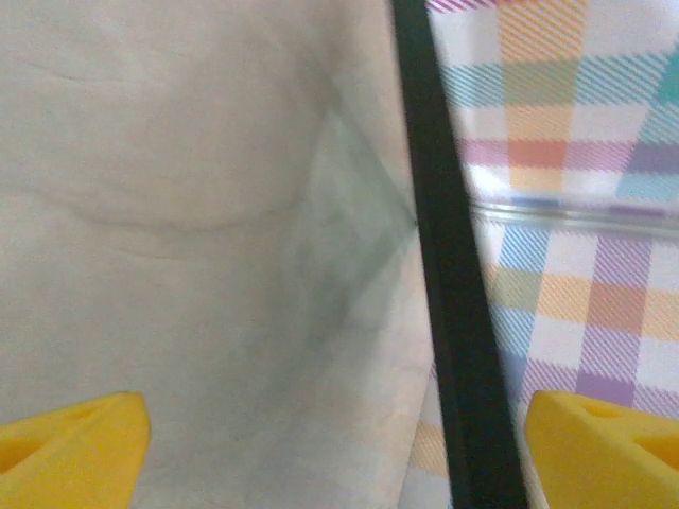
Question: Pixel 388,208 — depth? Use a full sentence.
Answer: Pixel 388,208 has a depth from the camera of 47.3 cm.

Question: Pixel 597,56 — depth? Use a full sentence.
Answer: Pixel 597,56 has a depth from the camera of 47.7 cm.

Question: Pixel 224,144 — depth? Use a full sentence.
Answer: Pixel 224,144 has a depth from the camera of 23.5 cm.

